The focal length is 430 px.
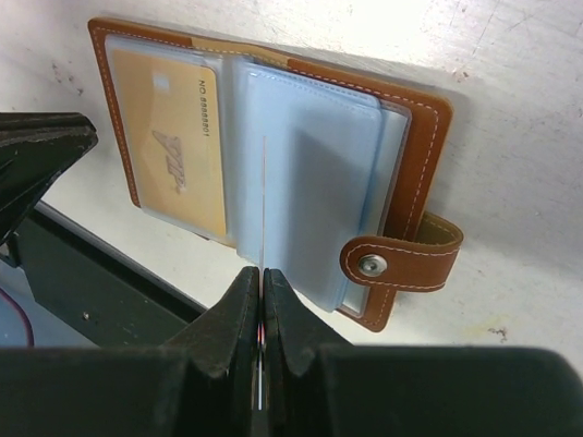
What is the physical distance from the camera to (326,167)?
15.4 centimetres

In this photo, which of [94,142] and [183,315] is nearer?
[94,142]

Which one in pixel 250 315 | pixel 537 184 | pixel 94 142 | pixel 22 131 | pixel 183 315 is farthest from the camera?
pixel 183 315

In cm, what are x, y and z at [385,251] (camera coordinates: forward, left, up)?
(13.9, -3.0, -1.1)

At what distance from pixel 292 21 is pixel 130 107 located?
0.089m

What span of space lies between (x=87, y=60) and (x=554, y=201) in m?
0.207

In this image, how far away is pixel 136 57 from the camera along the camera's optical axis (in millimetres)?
175

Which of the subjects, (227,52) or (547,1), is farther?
(227,52)

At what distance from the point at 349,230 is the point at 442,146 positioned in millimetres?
47

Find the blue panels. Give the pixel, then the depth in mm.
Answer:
[326,180], 158 mm

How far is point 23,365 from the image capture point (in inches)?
1.23

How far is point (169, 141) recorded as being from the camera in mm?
193

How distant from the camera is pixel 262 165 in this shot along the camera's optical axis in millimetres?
170

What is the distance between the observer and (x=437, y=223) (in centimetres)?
15.4

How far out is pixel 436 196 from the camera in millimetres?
158

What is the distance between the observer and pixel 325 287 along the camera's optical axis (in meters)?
0.187

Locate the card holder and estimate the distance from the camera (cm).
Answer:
(426, 147), 13.6 cm

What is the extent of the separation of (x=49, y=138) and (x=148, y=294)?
0.485 ft

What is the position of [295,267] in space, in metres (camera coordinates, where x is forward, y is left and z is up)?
(0.190, -0.002, -0.022)
